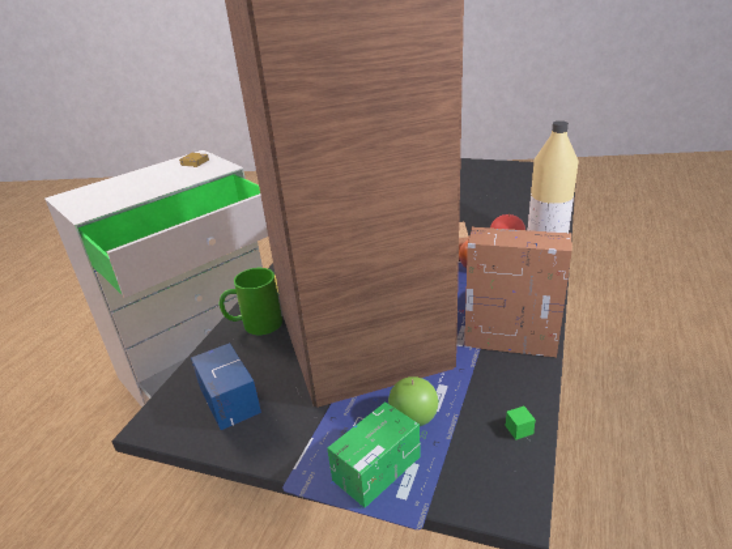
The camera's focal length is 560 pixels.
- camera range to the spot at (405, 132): 74 centimetres
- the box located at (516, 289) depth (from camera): 94 centimetres
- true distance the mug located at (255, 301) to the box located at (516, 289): 48 centimetres
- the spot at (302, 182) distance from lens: 73 centimetres
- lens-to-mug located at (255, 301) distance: 107 centimetres
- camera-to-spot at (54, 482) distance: 196 centimetres
